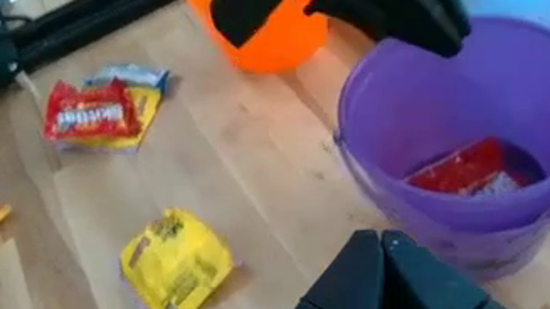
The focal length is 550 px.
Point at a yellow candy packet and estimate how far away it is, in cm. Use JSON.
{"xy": [175, 257], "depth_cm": 38.6}
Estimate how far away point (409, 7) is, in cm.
26.0
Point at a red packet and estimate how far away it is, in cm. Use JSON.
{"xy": [93, 111], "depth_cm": 49.7}
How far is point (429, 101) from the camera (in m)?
0.36
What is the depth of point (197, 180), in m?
0.46
